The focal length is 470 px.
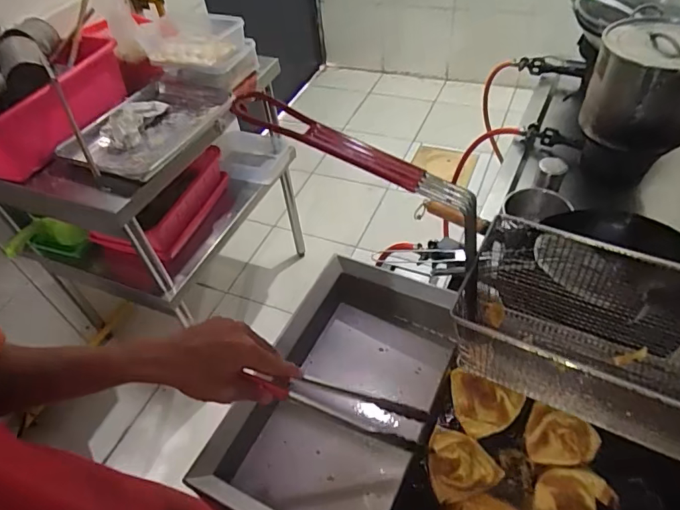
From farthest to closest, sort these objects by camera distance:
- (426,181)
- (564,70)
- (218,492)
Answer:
(564,70) > (218,492) > (426,181)

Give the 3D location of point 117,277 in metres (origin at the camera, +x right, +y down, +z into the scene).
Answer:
(-0.613, 0.063, 1.270)

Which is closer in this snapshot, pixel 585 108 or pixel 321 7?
pixel 585 108

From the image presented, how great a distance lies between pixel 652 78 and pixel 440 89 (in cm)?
163.4

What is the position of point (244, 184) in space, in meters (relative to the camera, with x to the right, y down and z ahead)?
(-0.291, -0.215, 1.419)

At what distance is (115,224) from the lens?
966 mm

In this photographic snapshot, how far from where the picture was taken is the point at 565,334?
0.602 m

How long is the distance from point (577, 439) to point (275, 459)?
0.439 metres

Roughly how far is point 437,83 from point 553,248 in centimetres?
194.2

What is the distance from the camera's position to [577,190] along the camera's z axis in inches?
46.81

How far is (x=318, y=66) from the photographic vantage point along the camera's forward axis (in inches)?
102.08

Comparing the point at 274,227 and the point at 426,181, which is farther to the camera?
the point at 274,227

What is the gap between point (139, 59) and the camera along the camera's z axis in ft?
3.675

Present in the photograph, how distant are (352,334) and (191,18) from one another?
3.146 feet

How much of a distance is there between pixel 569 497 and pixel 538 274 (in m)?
0.339

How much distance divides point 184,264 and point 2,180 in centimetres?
43.7

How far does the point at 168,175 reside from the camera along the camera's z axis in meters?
1.000

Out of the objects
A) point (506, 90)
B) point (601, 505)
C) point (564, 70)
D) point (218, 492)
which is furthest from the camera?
point (506, 90)

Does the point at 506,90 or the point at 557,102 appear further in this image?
the point at 506,90

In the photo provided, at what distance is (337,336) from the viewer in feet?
2.489

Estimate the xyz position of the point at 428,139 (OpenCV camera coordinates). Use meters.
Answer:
(0.487, -0.640, 2.582)

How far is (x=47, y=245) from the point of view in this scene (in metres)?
1.219

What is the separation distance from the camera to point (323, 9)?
215.7cm
